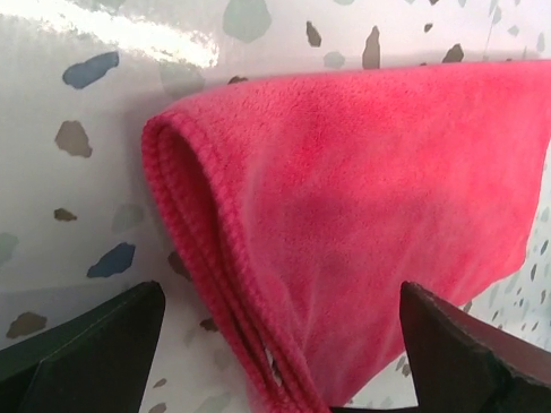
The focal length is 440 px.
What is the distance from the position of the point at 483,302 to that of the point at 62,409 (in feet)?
1.090

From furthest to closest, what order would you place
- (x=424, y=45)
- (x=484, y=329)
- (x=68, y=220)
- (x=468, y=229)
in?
(x=468, y=229) > (x=424, y=45) > (x=68, y=220) > (x=484, y=329)

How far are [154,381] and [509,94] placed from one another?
0.762 ft

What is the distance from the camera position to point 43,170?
0.123 m

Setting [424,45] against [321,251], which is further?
[424,45]

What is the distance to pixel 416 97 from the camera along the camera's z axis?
0.187 m

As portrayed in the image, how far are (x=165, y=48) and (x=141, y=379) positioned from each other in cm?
9.9

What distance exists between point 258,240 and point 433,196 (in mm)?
114

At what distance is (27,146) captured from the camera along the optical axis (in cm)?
11.9

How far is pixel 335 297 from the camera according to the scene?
0.626 feet

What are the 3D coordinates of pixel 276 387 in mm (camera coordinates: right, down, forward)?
(0, 65, 157)

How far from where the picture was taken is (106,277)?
5.60 inches

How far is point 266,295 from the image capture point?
0.470 ft

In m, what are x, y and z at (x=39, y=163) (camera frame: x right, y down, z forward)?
(-0.063, -0.011, 0.122)

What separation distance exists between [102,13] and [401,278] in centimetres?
17.3

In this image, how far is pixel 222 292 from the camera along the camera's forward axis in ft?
0.467

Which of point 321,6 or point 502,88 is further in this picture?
point 502,88

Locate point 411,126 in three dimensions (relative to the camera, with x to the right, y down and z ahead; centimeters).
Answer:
(6.0, -3.5, 19.1)

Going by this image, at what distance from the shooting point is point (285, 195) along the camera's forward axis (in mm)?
158

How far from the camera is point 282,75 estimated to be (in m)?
0.164

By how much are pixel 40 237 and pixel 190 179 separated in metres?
0.045

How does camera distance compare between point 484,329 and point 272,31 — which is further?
point 272,31

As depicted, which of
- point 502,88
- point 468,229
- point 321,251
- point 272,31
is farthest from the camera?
point 468,229
